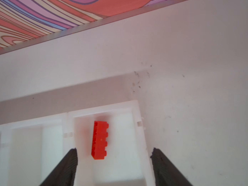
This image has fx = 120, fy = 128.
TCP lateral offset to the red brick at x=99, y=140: left 2cm
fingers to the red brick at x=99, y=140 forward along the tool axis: 10cm
